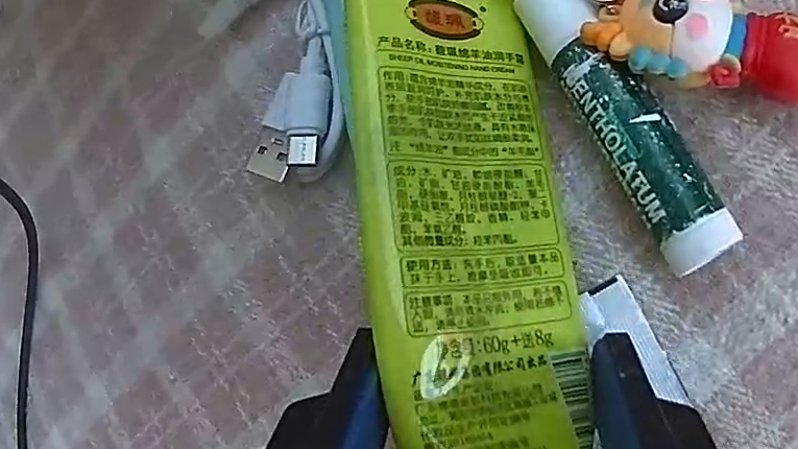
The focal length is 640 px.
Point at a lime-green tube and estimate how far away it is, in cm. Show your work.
Location: (480, 349)
Edges: (371, 317), (575, 286)
Apparent size = sqrt((575 - 371)^2 + (317 - 286)^2) = 206 px
True size ≈ 3.8 cm
Distance from the camera = focal length * true size / apparent size = 640 * 3.8 / 206 = 11.8 cm
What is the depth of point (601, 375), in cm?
10.8
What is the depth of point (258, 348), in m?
0.161
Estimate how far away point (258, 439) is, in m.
0.157
